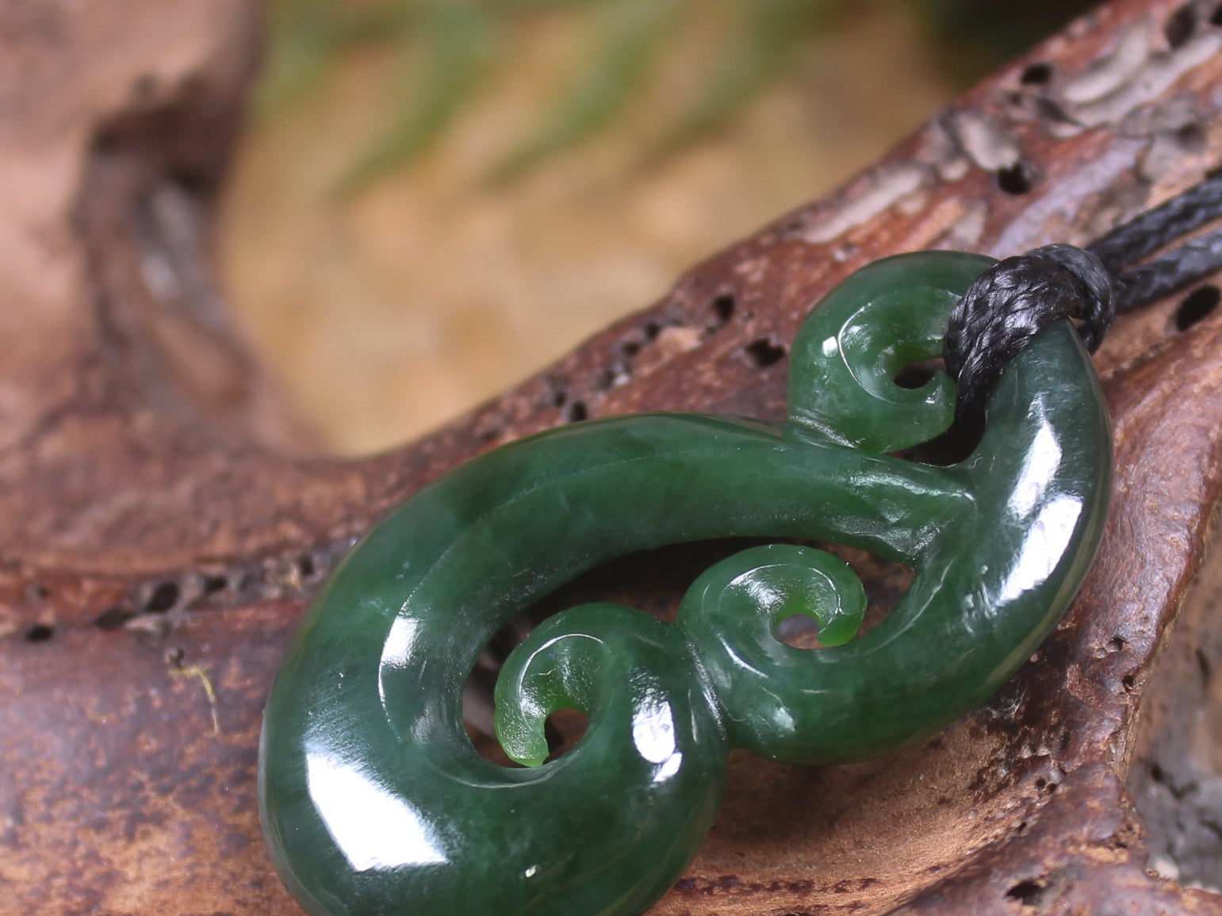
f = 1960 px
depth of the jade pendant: 8.6 cm
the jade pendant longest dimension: 4.2 cm
